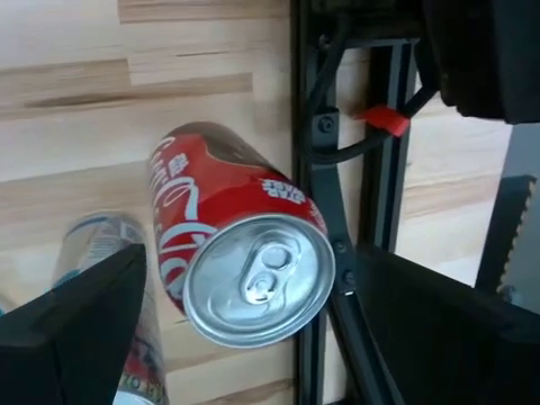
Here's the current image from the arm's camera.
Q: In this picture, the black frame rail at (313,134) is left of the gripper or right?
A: For alignment with the black frame rail at (313,134), the direction of travel is right.
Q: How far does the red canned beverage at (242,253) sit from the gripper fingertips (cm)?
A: The separation between the fingertips and the red canned beverage at (242,253) measures 1 centimeter.
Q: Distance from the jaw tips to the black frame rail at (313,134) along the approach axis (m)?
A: Moving straight along its axis, the tool tip reaches the level of the black frame rail at (313,134) after 0.12 meters.
